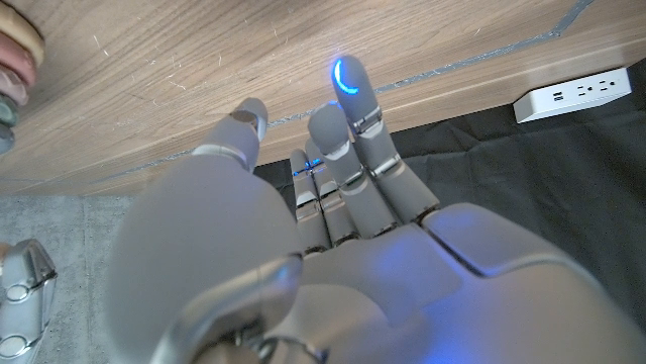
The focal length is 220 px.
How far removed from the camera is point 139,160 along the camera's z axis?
0.505m

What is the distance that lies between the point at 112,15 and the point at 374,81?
0.282 meters

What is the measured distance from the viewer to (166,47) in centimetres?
20.7

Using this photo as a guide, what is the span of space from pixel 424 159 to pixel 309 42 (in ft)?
1.422

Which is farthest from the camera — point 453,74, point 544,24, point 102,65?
point 453,74

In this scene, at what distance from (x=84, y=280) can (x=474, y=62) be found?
1.210 metres

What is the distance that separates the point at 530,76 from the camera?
1.245 ft

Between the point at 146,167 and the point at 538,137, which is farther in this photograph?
the point at 146,167

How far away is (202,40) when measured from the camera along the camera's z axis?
0.206m

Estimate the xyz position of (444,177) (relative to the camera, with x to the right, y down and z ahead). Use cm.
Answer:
(30.4, -2.3, 54.1)

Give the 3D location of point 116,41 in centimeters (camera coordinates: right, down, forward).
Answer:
(-17.4, -11.6, 19.4)

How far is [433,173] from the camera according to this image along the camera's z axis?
0.549 m

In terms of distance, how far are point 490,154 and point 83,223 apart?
125.8cm

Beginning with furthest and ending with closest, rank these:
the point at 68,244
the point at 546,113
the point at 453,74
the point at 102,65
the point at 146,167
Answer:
the point at 68,244 > the point at 146,167 > the point at 546,113 > the point at 453,74 > the point at 102,65

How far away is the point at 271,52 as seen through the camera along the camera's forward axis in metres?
0.234

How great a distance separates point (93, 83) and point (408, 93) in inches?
16.40

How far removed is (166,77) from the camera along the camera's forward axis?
24.7 cm

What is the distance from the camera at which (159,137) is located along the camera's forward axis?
40.0cm

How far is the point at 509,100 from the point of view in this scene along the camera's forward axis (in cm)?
48.0

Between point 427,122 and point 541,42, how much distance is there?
0.255 meters

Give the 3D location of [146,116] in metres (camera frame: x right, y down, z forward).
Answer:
(-0.248, -0.094, 0.323)

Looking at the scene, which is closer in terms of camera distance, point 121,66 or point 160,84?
point 121,66

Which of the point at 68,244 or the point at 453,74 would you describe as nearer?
the point at 453,74
